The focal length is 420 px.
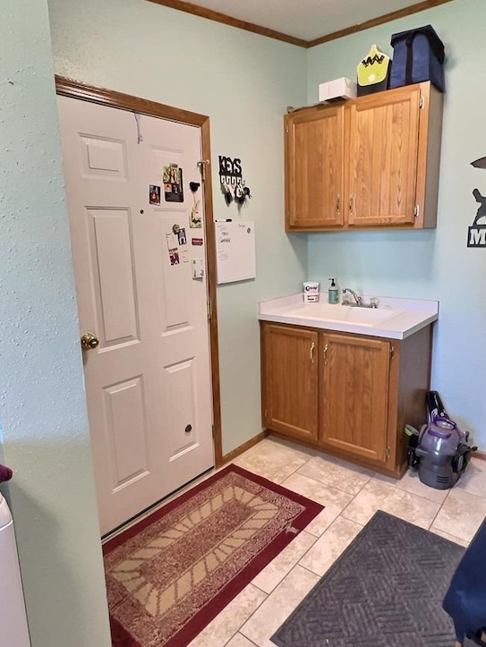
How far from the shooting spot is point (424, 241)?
104 inches

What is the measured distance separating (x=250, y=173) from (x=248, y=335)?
1021 millimetres

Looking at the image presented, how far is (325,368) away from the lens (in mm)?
2575

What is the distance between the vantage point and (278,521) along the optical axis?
2.16m

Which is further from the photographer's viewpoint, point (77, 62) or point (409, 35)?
point (409, 35)

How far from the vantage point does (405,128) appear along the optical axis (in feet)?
7.62

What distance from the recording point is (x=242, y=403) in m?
2.80

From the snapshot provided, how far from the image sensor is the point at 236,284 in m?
2.62

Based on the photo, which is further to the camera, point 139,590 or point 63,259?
point 139,590

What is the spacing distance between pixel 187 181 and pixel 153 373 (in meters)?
1.03

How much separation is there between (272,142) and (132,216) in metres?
1.22

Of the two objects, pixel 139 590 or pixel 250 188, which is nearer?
pixel 139 590

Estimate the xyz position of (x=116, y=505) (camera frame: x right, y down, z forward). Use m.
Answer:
(-0.63, 0.91, 2.14)

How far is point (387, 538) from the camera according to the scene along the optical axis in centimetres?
201

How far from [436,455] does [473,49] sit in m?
2.26

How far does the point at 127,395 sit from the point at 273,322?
1.09 meters

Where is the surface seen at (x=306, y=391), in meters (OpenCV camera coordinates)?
(0.41, 0.44, 2.71)

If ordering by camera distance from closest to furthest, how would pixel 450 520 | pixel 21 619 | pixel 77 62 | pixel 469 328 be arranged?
pixel 21 619 → pixel 77 62 → pixel 450 520 → pixel 469 328

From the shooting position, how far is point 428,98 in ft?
7.35

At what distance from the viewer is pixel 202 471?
2585 millimetres

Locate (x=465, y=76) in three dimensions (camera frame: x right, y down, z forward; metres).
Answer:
(1.26, -1.40, 2.34)

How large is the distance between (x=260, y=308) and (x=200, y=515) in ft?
4.26

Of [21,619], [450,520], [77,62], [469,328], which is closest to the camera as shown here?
[21,619]
